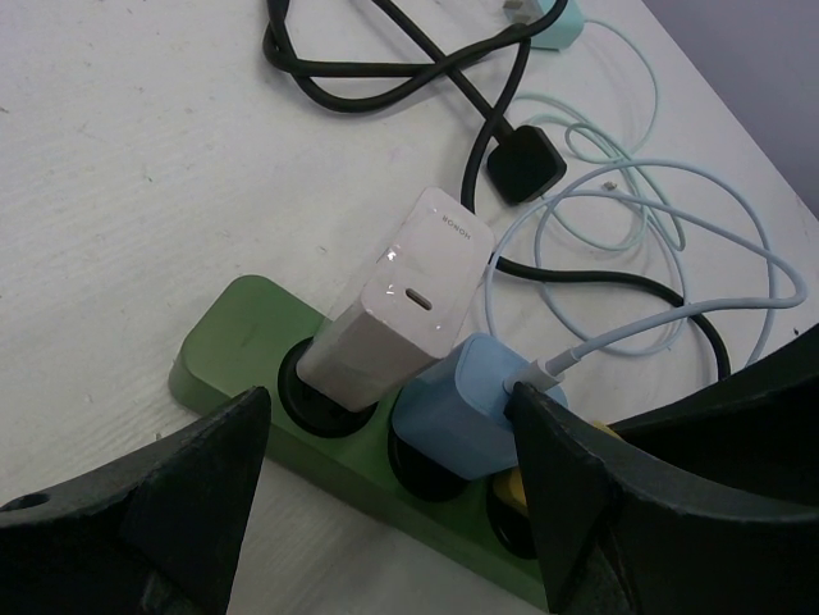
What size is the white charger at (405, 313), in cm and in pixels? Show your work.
True size ≈ 7.5 cm
Edge pixels: (338, 403), (476, 218)
Size in the image = sqrt((476 - 338)^2 + (403 - 218)^2) = 231 px
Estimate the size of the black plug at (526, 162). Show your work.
True size ≈ 3.7 cm
Edge pixels: (495, 185), (551, 145)
Size in the image = sqrt((551 - 495)^2 + (185 - 145)^2) = 69 px
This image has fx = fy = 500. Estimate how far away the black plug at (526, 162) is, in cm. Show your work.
Depth = focal length * true size / size in the image = 500 * 3.7 / 69 = 26.8 cm
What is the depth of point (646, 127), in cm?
39.9
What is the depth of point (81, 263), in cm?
17.9
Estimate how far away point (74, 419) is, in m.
0.16
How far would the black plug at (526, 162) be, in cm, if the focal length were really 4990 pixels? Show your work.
Depth = focal length * true size / size in the image = 4990 * 3.7 / 69 = 267.6 cm
